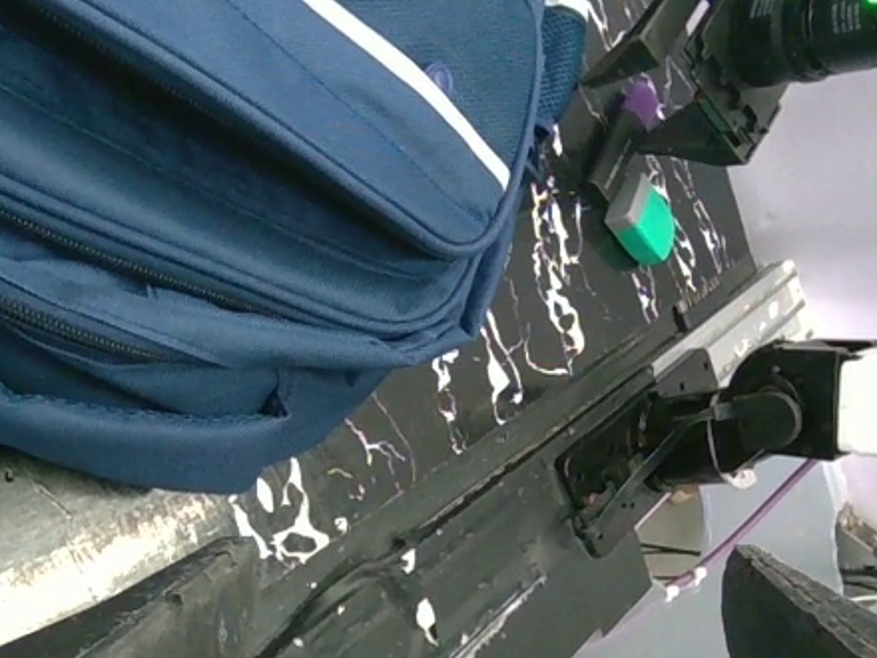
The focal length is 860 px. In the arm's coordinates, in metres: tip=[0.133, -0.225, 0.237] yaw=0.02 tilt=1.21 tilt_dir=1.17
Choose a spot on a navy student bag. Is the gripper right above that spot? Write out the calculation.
Navy student bag: at (108, 198)
Where the gripper would land: (18, 566)
Offset right in the image: about -0.011 m (measured parallel to the ground, though from here the point appears right of the landing spot)
Offset up in the image: about 0.108 m
Image right, in the arm's axes = (cos(yaw), sin(yaw)) = (cos(0.02), sin(0.02)) = (1.000, 0.020)
Image up, in the arm's axes = (-sin(yaw), cos(yaw)) = (-0.020, 1.000)
Move = offset right * image right + offset up * image up = -0.011 * (1.000, 0.020) + 0.108 * (-0.020, 1.000) = (-0.013, 0.108) m
New position = tip + move = (0.133, -0.225) + (-0.013, 0.108) = (0.120, -0.117) m
Distance to move = sqrt((-0.013)^2 + 0.108^2) = 0.109 m
Lined up (within 0.02 m)? 0.109 >= 0.02, so no
